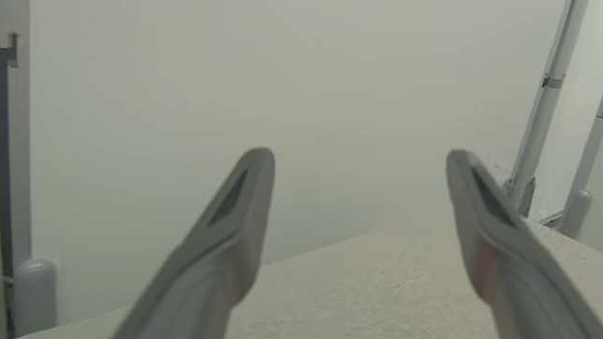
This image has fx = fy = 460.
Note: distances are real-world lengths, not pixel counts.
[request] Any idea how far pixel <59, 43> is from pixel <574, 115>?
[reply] approximately 1012mm
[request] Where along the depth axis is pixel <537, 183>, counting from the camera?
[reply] approximately 1102mm
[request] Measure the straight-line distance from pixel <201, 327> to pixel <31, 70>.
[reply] approximately 517mm
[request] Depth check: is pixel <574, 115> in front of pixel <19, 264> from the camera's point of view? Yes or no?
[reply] no
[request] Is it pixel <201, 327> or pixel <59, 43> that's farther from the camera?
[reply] pixel <59, 43>
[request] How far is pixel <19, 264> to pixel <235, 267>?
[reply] approximately 582mm
